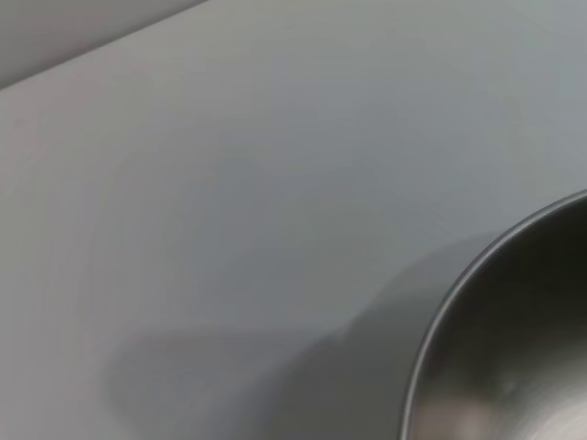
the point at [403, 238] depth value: 12.5 in.
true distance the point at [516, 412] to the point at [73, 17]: 12.1 in.
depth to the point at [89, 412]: 10.8 in.
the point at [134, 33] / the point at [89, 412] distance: 9.3 in.
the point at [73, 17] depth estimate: 14.4 in.
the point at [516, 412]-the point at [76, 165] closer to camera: The point at [516, 412].
